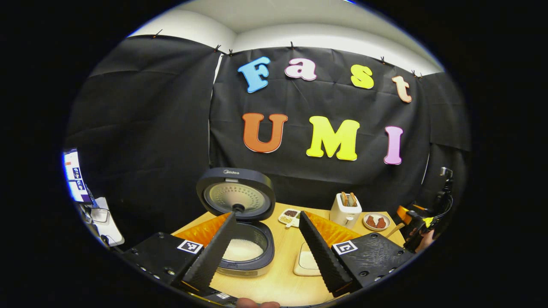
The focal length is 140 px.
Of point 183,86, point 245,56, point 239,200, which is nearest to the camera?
point 239,200

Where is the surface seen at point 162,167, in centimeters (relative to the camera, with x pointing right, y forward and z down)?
(-70.8, 65.9, 8.9)

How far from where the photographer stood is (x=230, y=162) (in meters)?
1.001

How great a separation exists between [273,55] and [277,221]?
4.262 feet

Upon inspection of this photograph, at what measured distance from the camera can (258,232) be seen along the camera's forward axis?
14.67 inches

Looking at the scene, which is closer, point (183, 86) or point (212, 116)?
point (183, 86)

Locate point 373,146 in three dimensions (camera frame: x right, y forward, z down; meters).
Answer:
(0.653, 0.722, -0.062)

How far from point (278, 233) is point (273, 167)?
0.502 m

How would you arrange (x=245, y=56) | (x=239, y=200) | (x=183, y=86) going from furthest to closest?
(x=245, y=56)
(x=183, y=86)
(x=239, y=200)

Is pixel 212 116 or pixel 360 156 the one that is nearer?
pixel 360 156

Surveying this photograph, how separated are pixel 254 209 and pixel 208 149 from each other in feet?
2.622

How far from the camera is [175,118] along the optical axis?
27.71 inches

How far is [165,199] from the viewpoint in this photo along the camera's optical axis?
0.668 metres

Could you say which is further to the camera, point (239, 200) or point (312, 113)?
point (312, 113)

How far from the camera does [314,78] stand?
0.778 meters

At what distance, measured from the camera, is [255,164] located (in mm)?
954

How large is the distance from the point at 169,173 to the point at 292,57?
4.218ft

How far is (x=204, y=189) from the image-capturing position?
0.333 metres

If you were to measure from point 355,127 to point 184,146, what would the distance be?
3.809ft

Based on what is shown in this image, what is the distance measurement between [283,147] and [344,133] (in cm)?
42.3

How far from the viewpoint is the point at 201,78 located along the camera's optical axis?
787mm

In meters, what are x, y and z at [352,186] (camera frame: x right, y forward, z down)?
(0.536, 0.789, 0.242)

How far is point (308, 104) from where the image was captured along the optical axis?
2.700 ft
